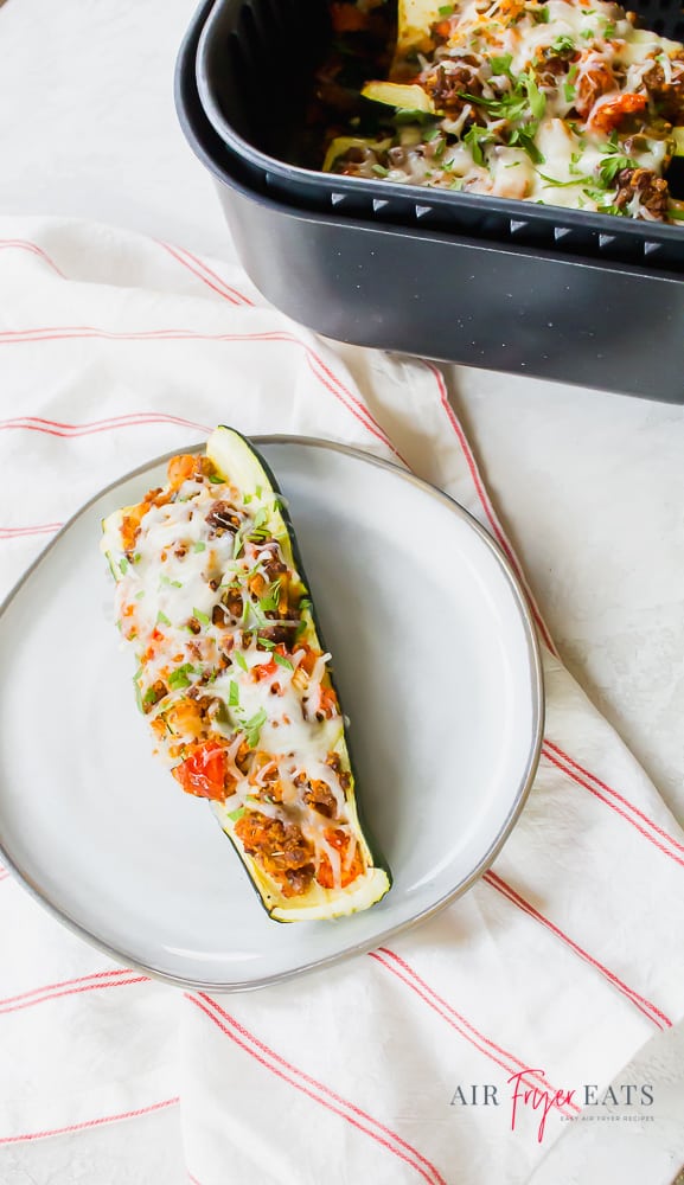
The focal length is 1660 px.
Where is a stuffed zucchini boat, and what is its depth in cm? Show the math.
Position in the image: (243, 679)
Edge pixels: (172, 462), (321, 917)
Apparent size = √((321 − 172)² + (917 − 462)²) = 479 px
True size ≈ 16.5 cm
Depth = focal length × true size ÷ apparent size = 1660 × 16.5 ÷ 479 = 57.2 cm
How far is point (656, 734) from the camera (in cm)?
59.2
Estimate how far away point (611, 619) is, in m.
0.61
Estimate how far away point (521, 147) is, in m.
0.59
